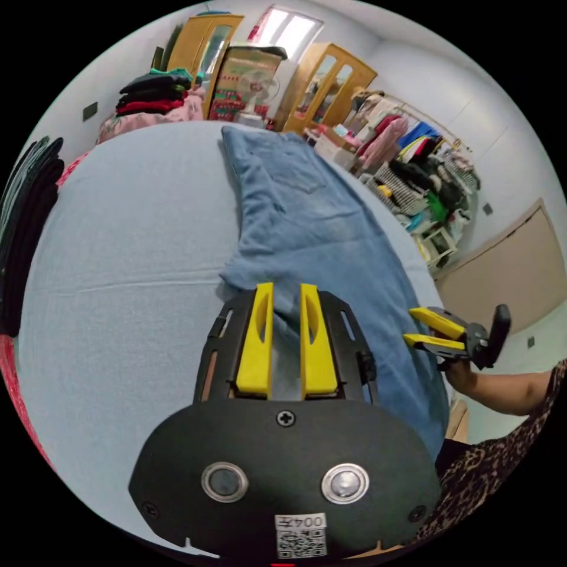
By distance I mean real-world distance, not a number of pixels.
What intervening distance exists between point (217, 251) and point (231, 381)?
0.500 feet

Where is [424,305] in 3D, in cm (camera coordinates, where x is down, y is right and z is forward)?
(4.2, 35.0, 33.3)

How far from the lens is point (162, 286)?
14.4 centimetres

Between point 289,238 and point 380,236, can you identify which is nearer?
point 289,238

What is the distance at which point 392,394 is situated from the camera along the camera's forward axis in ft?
0.620

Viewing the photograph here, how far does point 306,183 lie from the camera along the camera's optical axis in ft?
0.964

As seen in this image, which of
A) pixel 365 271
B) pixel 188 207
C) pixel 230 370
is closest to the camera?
pixel 230 370

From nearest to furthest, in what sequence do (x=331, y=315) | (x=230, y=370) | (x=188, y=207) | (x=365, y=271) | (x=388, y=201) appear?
(x=230, y=370), (x=331, y=315), (x=188, y=207), (x=365, y=271), (x=388, y=201)

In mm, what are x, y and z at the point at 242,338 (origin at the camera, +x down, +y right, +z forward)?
(25, -22, 80)

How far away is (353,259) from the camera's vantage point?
0.256 metres

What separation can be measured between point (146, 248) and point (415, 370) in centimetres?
44.4

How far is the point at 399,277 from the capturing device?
0.976 ft

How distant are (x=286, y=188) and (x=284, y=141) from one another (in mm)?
258

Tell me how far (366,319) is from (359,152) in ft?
6.790

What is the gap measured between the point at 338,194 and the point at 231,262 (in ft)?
0.972

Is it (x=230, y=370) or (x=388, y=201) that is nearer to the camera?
(x=230, y=370)

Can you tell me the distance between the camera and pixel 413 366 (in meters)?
0.226

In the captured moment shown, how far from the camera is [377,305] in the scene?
24.1 cm

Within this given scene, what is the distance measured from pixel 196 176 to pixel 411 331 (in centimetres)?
46.0

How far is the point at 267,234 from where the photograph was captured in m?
0.200

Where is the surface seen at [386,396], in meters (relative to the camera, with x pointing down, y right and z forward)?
(0.156, 0.145, 0.185)

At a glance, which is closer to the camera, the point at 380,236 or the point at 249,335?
the point at 249,335

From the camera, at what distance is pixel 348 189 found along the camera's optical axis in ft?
1.174
